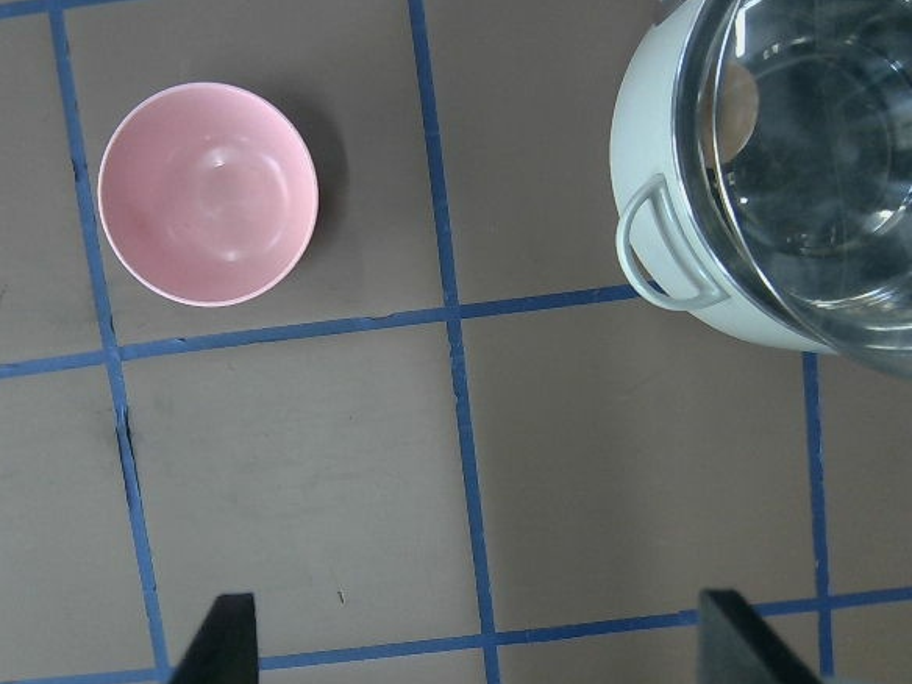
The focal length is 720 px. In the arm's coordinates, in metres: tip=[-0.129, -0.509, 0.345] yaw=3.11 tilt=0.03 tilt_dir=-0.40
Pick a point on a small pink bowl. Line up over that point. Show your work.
Small pink bowl: pixel (210, 189)
Going straight down, the gripper lands at: (450, 385)
Error right in the image ≈ -0.161 m
Error up in the image ≈ 0.134 m
Image right, in the arm's axes = (cos(yaw), sin(yaw)) = (cos(3.11), sin(3.11)) = (-1.000, 0.032)
Image up, in the arm's axes = (-sin(yaw), cos(yaw)) = (-0.032, -1.000)
Move = error right × image right + error up × image up = -0.161 × (-1.000, 0.032) + 0.134 × (-0.032, -1.000) = (0.157, -0.139) m
New position = tip + move = (-0.129, -0.509) + (0.157, -0.139) = (0.028, -0.648) m
Length of the move = √(0.157² + (-0.139)²) = 0.210 m
Lined up before the move (within 0.02 m)? 0.210 ≥ 0.02, so no
